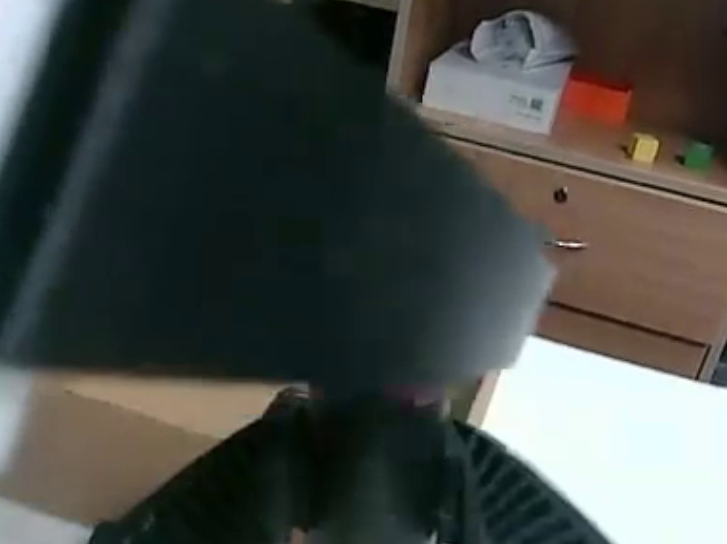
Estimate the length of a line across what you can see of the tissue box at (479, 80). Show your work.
Physical size: about 20.9 cm
Edge pixels: (429, 70), (560, 98)
Size in the image = sqrt((560 - 429)^2 + (98 - 70)^2) = 134 px
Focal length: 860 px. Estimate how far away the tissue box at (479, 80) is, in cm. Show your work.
Distance = focal length * physical size / size in the image = 860 * 20.9 / 134 = 134.1 cm
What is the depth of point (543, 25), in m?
1.42
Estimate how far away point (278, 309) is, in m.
0.07
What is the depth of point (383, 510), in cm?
12.1
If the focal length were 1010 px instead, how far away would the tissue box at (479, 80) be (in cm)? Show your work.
Distance = focal length * physical size / size in the image = 1010 * 20.9 / 134 = 157.5 cm
